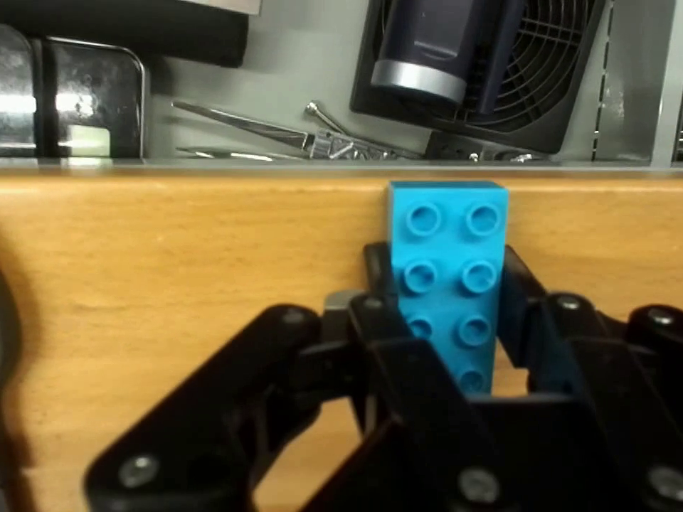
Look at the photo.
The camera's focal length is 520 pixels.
Seen from the camera, the block located at (x=448, y=242) lies at a depth of 5.9 inches.
Seen from the camera, the surface at (x=239, y=128) lies at a depth of 12.5 inches.
Seen from the camera, the surface at (x=379, y=62) lies at a depth of 10.6 inches.
Seen from the camera, the surface at (x=23, y=465) lies at a depth of 7.7 inches.
Seen from the camera, the surface at (x=122, y=313) lies at a depth of 7.1 inches.
Seen from the camera, the surface at (x=499, y=79) lies at a depth of 11.3 inches.
The camera is separated from the surface at (x=457, y=366) by 6.1 inches.
